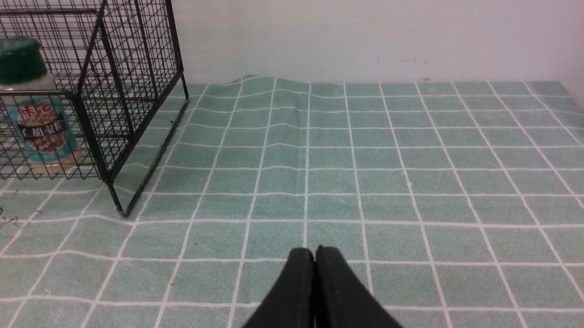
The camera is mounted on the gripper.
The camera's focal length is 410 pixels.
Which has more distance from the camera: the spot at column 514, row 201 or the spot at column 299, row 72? spot at column 299, row 72
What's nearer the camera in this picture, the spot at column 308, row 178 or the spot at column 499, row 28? spot at column 308, row 178
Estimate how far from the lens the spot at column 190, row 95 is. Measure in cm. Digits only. 55.4
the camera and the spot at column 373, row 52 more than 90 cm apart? nope
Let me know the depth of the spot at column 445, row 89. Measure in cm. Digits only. 56.2
